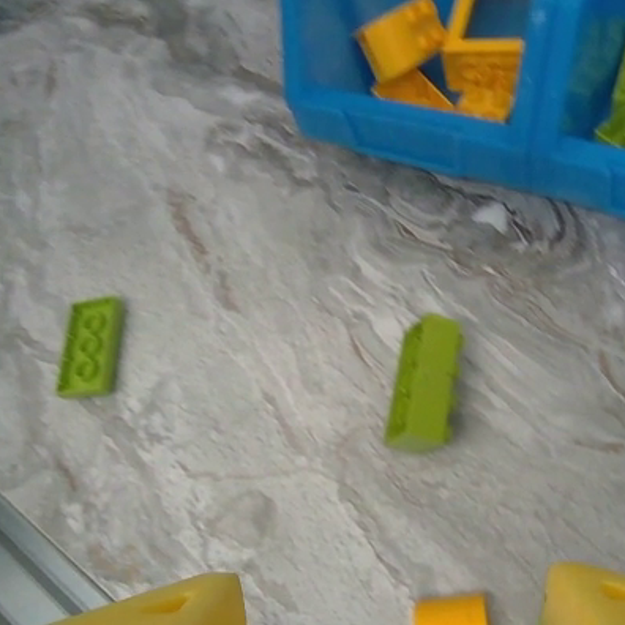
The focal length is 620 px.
If this photo were printed on thin paper and viewed through the back against a light, would the small green brick seen at (x=87, y=374) appear to the right or left of the long green lego seen at (x=423, y=401)?
right
If a vertical line swept across the image from left to right, which would it hit last: the long green lego seen at (x=423, y=401) or the small green brick seen at (x=87, y=374)?
the long green lego
